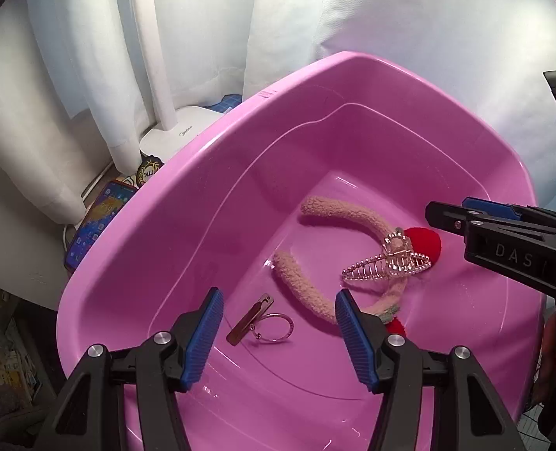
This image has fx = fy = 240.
Question: Quick one: depth of the spot at pixel (x=248, y=319) in centimeters? Just the number.
Answer: 24.2

Question: Work out which of the spot at pixel (x=280, y=35) and the spot at pixel (x=131, y=273) is closer to the camera.
Answer: spot at pixel (x=131, y=273)

Question: How far apart are the spot at pixel (x=115, y=64) and the spot at pixel (x=456, y=131) in real space, point to point in centimeters? Just the number.
Answer: 40.3

Question: Estimate, in the real 3D scene, the distance from the spot at pixel (x=131, y=273) to the spot at pixel (x=378, y=150). In centimeters, please. Just the number.
Answer: 29.5

